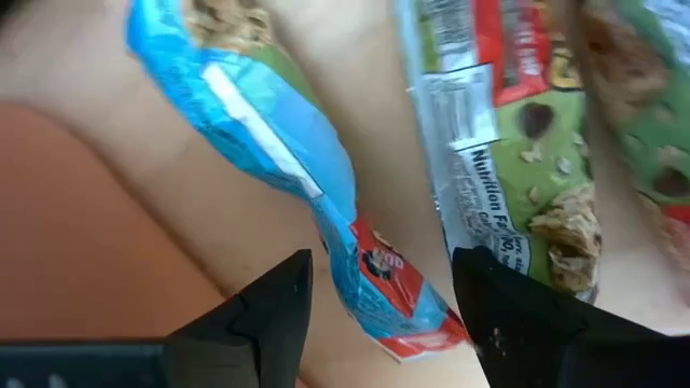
the green-and-red bar located at (x=507, y=162) observed depth: 9 centimetres
pixel (x=212, y=109) camera depth: 8 centimetres
viewer distance to pixel (x=564, y=96): 8 centimetres
greater camera distance (pixel (x=202, y=281), the blue-wrapped bar located at (x=291, y=172)): Pixel (x=202, y=281)
